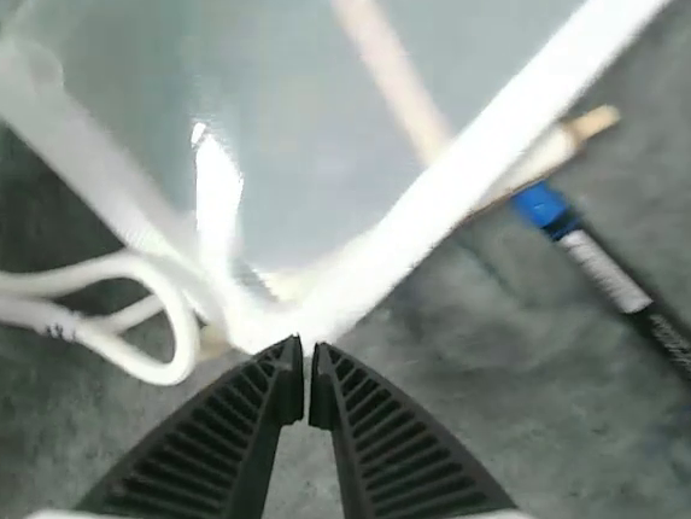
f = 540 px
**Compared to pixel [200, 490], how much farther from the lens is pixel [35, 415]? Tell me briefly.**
Depth-wise, pixel [35, 415] exceeds pixel [200, 490] by 0.091 meters.

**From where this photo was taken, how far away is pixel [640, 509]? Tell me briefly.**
The camera's distance to pixel [640, 509] comes out to 0.161 meters.

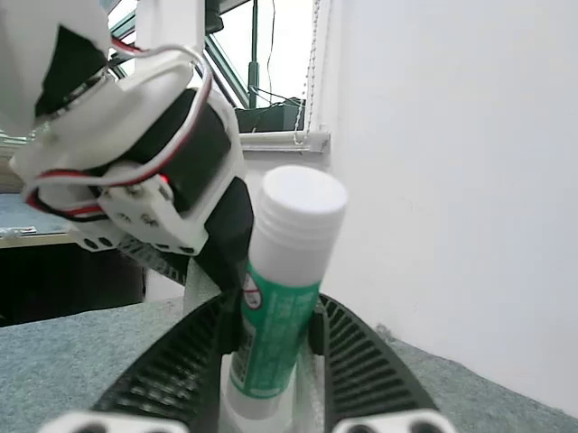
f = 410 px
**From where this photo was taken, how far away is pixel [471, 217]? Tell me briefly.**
The camera's distance to pixel [471, 217] comes out to 0.450 meters.

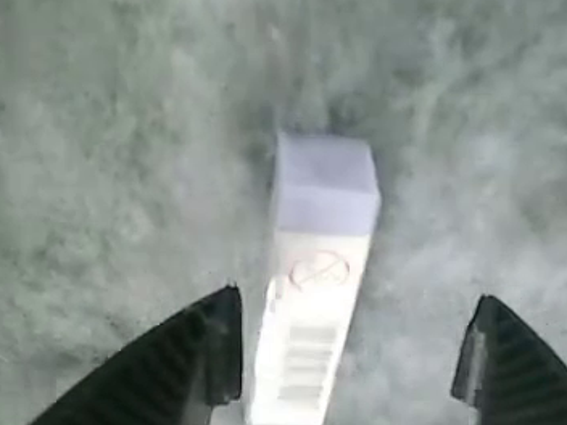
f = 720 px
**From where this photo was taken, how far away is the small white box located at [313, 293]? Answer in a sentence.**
The camera's distance to the small white box located at [313, 293] comes out to 0.118 meters.

